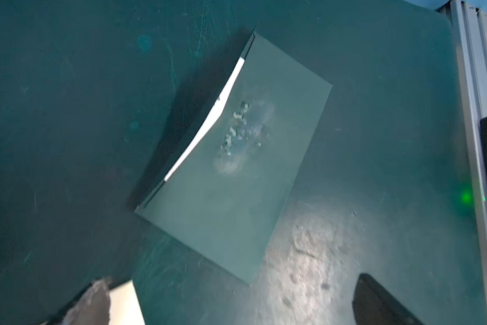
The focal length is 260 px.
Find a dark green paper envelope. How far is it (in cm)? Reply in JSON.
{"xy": [217, 202], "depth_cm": 22.6}
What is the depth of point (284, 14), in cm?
32.4
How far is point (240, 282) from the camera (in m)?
0.210
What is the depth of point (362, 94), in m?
0.311
